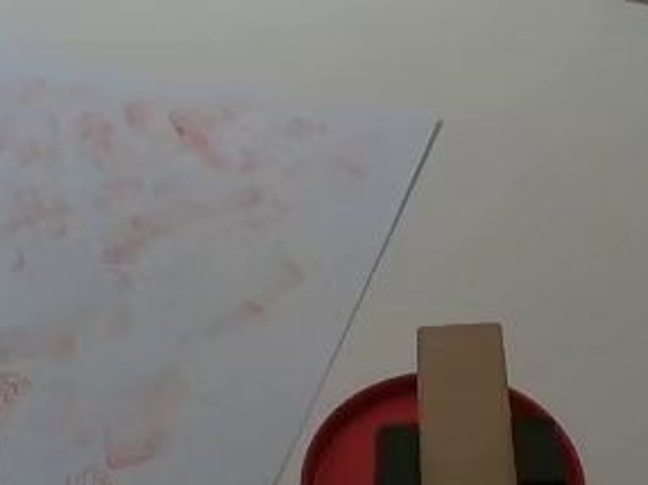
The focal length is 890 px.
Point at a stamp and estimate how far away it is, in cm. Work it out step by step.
Position in the image: (470, 447)
Opposite edges: (421, 462), (513, 457)
Apparent size = √((513 - 421)² + (462 - 457)²) = 92 px
True size ≈ 1.7 cm
Distance from the camera = focal length × true size / apparent size = 890 × 1.7 / 92 = 16.4 cm
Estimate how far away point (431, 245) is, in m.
0.28
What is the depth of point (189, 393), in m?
0.23
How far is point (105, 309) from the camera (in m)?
0.25
